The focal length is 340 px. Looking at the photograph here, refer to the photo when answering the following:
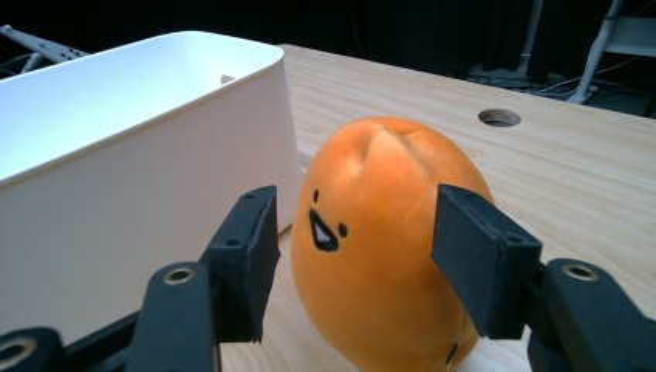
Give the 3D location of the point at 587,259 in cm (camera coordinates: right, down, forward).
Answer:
(19.7, 5.6, 25.3)

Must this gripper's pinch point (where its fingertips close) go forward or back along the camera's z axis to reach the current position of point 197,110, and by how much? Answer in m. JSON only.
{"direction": "forward", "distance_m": 0.077}

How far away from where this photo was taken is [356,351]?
140 millimetres

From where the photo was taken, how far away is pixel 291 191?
28.2 cm

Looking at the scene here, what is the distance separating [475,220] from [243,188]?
0.618ft

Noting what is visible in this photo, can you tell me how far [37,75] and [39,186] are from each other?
7.11 inches

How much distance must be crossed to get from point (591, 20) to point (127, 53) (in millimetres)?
2173

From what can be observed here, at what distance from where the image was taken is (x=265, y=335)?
23.5cm

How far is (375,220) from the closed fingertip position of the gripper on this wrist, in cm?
0.9

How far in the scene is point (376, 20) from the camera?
5.540 feet

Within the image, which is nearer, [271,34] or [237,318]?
[237,318]

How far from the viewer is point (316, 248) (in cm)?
14.3

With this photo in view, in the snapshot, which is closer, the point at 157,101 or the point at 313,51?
the point at 157,101

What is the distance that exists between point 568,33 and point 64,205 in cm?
224.8

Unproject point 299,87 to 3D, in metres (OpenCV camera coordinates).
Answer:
(-0.048, -0.167, 0.574)

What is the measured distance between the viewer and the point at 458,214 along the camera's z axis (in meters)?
0.085

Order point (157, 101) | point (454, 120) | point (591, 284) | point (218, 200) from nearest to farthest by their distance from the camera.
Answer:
point (591, 284) → point (218, 200) → point (157, 101) → point (454, 120)

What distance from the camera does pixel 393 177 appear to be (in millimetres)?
114

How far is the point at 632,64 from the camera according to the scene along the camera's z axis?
172.0 cm

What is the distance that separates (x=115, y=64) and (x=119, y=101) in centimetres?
3.3

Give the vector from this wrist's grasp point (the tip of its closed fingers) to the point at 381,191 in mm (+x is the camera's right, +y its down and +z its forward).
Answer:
(9, -5, 1)

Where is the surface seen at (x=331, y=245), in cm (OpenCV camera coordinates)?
(0.2, 2.3, 13.2)

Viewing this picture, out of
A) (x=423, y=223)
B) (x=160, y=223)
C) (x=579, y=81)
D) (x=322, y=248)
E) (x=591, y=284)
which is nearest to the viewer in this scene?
(x=591, y=284)

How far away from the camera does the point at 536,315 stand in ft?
0.220

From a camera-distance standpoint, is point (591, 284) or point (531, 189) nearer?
point (591, 284)

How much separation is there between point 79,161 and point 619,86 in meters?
2.379

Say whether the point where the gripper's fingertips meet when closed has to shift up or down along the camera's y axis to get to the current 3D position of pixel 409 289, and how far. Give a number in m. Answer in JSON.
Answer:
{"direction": "down", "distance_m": 0.028}
